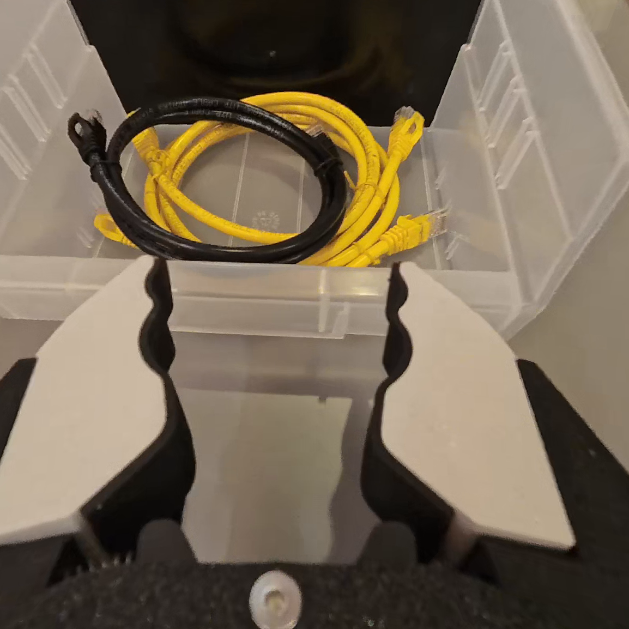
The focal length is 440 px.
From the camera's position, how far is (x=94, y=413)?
0.07 metres

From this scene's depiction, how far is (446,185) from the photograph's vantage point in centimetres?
23.2

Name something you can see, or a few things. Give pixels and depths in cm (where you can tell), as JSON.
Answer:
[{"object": "divider", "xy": [268, 46], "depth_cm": 21.8}, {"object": "black cord", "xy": [211, 247]}]

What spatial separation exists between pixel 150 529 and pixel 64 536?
12 mm

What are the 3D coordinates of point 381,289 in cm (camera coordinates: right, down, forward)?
(2.2, -0.9, 15.2)

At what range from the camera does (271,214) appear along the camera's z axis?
23.3 cm

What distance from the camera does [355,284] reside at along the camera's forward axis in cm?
15.3

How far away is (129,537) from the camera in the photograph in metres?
0.07

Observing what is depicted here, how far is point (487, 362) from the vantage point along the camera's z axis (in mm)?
92

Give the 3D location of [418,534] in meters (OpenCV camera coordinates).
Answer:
(0.016, 0.034, 0.071)

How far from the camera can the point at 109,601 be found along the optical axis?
4.8 centimetres

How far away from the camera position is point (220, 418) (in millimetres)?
182

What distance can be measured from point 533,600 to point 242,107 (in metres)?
0.23
